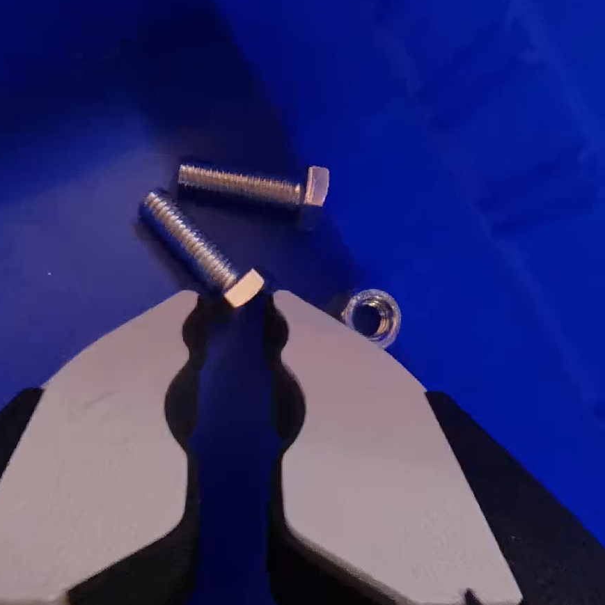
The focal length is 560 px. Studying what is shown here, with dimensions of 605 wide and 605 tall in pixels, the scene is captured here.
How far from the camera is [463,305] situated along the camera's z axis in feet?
0.436

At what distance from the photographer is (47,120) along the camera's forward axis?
0.458 feet

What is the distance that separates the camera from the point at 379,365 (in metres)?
0.104

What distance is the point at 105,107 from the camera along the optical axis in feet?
0.474

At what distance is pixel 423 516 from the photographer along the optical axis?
74mm

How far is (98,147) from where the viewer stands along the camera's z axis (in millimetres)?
143

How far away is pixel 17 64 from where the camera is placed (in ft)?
0.423

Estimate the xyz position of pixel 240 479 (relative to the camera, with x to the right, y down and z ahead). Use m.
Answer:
(-0.017, 0.048, 0.144)

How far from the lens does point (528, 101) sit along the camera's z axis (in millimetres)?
96

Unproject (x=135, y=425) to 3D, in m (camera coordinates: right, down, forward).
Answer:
(-0.027, 0.020, 0.085)

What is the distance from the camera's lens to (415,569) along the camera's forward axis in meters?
0.067

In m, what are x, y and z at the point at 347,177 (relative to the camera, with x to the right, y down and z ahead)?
(0.010, -0.030, 0.145)
